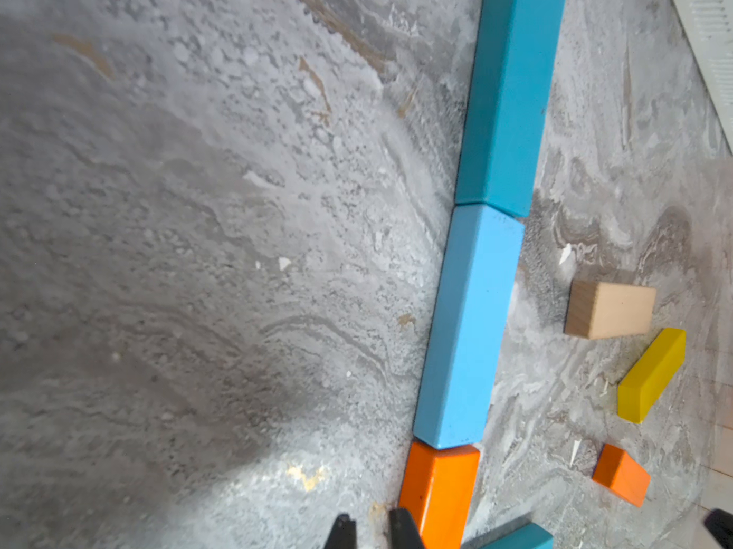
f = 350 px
Query: Need the light blue bar @ (485, 233)'s length. Use a full sentence.
Result: Along its longest axis, the light blue bar @ (485, 233) measures 8.6 centimetres.
Query: closest to cam between the teal block @ (521, 25) and the orange bar @ (619, 473)? Use a full sentence.
Result: Checking the teal block @ (521, 25) against the orange bar @ (619, 473), the one with less depth is the teal block.
